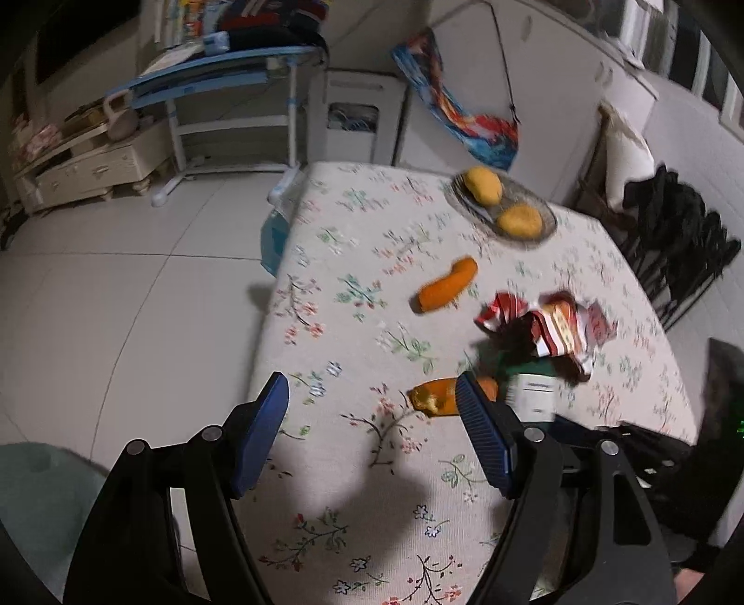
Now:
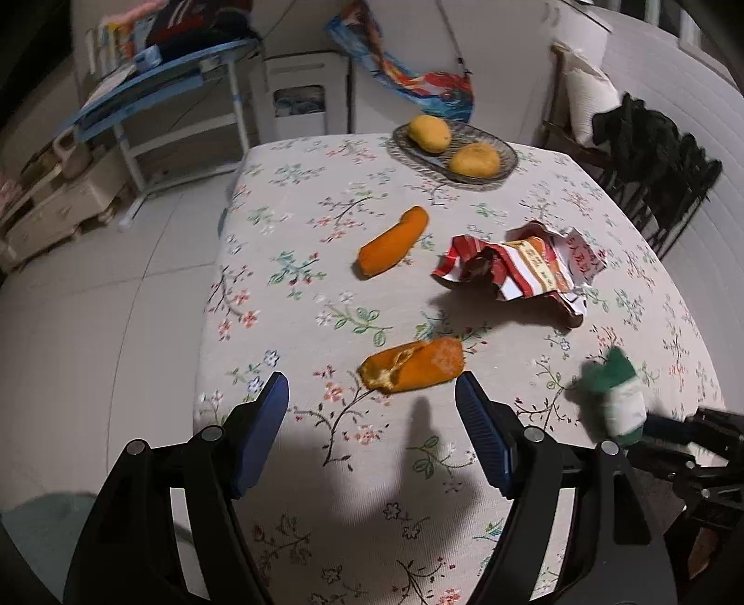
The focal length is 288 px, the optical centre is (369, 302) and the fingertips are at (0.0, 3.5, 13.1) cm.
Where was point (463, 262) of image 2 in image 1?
[503, 316]
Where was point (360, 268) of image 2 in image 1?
[418, 304]
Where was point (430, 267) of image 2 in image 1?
[474, 314]
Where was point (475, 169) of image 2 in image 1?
[519, 228]
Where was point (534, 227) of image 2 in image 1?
[565, 296]
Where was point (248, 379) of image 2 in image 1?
[310, 383]
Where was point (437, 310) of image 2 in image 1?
[476, 352]
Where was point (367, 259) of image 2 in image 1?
[426, 298]
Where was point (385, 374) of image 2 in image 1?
[431, 399]
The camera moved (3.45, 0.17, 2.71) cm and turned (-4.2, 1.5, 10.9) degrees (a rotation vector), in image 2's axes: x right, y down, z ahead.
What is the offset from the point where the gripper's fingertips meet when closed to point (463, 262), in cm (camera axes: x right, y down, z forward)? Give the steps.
Same point in image 1: (503, 316)
Lens distortion: too large to triangulate
Estimated depth ≈ 17.9 cm
Right of the camera ≈ 6.1 cm
Down from the camera ≈ -2.6 cm
Offset = (right, down, depth) − fingertips = (6.1, -2.6, 17.9) − (0.0, 3.5, 13.1) = (6.1, -6.1, 4.8) cm
Between the fingers? no
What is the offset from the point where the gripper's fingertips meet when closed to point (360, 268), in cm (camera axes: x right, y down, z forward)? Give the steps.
Same point in image 1: (418, 304)
Lens distortion: small
With the camera's turn undone = (418, 304) rotated by (4.2, -1.5, -10.9) degrees = (408, 274)
Disparity in x = 408 − 360 = 48 px
Pixels from centre = 408 − 369 = 39 px
Depth = (focal length × move right − pixels from centre × move ahead) ÷ disparity = (288 × 3.45 − 39 × 2.71) ÷ 48 = (993.6 − 105.69) ÷ 48 = 887.91 ÷ 48 = 18.5 cm
Right of the camera = (x − centre x) × depth ÷ focal length = (360 − 369) × 18.5 ÷ 288 = -0.6 cm
Down from the camera = (y − centre y) × depth ÷ focal length = (268 − 302) × 18.5 ÷ 288 = -2.2 cm
Offset = (right, down, depth) − fingertips = (-0.6, -2.2, 18.5) − (0.0, 3.5, 13.1) = (-0.6, -5.7, 5.4) cm
Between the fingers? no
